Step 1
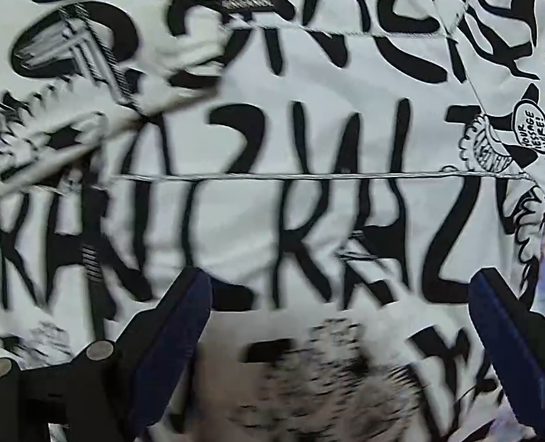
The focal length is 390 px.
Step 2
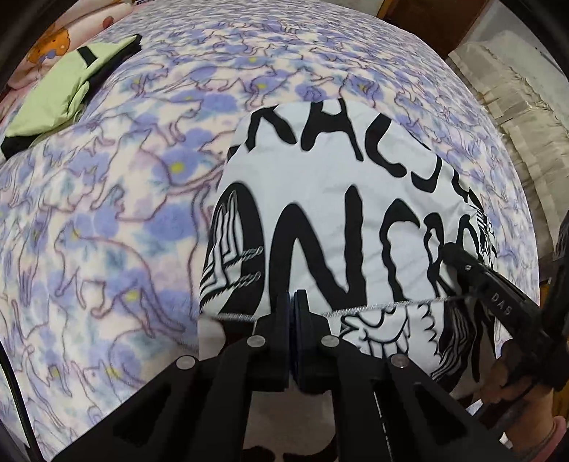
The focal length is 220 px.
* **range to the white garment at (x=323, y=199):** 145 millimetres
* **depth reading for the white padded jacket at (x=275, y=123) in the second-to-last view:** 248 millimetres
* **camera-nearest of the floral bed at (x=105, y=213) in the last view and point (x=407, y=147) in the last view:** the floral bed at (x=105, y=213) in the last view
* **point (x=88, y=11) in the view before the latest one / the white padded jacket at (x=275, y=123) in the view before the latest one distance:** 172 millimetres
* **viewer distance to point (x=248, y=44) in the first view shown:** 248 millimetres
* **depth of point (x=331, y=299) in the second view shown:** 128 millimetres
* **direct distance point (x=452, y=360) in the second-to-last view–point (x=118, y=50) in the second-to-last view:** 318 millimetres
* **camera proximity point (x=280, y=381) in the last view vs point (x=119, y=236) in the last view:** point (x=280, y=381) in the last view
